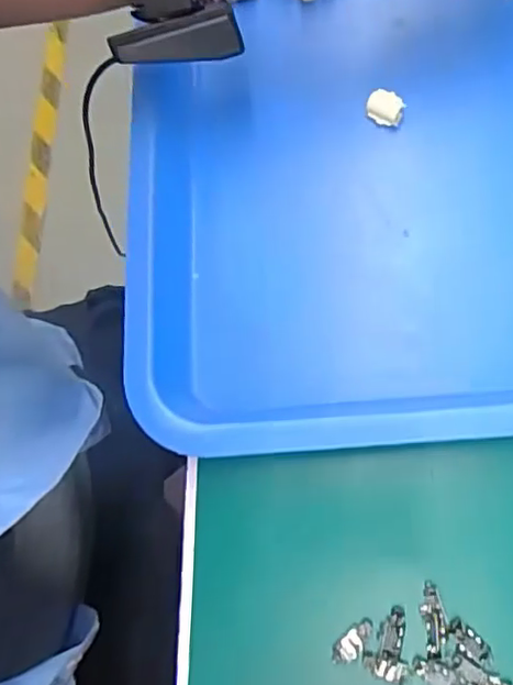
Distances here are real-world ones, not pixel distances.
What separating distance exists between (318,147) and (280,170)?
30 millimetres

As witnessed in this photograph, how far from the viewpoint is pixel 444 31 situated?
1.333 ft

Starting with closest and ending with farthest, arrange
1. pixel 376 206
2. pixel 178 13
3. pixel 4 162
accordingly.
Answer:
pixel 178 13 < pixel 376 206 < pixel 4 162

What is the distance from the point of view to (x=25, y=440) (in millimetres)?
401

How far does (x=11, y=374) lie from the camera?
1.271 ft

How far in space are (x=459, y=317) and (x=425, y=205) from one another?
0.259 ft

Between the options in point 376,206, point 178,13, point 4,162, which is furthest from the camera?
point 4,162

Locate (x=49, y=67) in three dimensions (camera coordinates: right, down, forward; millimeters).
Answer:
(-429, -588, 1387)

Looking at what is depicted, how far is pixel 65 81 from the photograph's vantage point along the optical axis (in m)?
1.402

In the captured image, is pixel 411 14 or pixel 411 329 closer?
pixel 411 329

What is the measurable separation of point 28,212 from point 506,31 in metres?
1.115

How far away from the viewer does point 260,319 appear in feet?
1.296

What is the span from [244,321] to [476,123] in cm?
20.4

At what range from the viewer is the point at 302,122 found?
422 mm

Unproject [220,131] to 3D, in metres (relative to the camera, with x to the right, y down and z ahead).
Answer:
(-0.022, -0.142, 0.421)

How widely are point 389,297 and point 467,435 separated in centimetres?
10.3

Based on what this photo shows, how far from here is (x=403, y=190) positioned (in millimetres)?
395

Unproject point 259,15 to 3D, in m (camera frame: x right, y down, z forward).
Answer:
(0.004, -0.235, 0.443)

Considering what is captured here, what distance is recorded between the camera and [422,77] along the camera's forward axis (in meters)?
0.409

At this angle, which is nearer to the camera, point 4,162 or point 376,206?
point 376,206

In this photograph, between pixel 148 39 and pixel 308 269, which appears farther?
pixel 308 269

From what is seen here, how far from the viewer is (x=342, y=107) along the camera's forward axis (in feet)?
1.373

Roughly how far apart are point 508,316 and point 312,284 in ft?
0.402
